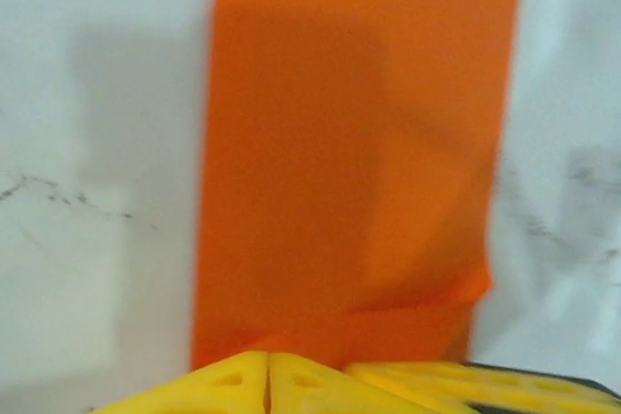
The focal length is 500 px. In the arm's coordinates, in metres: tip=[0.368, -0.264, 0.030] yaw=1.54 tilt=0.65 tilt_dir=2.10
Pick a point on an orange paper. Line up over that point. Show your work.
Orange paper: pixel (362, 34)
Spot straight below the gripper: (221, 342)
Offset right in the picture ~ 0.038 m
Offset up in the picture ~ 0.069 m
Picture right, in the arm's axes = (cos(yaw), sin(yaw)) = (cos(1.54), sin(1.54)) = (0.031, 1.000)
Picture up, in the arm's axes = (-sin(yaw), cos(yaw)) = (-1.000, 0.031)
Move = offset right * picture right + offset up * picture up = 0.038 * (0.031, 1.000) + 0.069 * (-1.000, 0.031) = (-0.068, 0.040) m
New position = tip + move = (0.368, -0.264) + (-0.068, 0.040) = (0.300, -0.224) m
Length of the move = sqrt((-0.068)**2 + 0.040**2) = 0.079 m
Already lined up (within 0.02 m)? 0.079 >= 0.02, so no
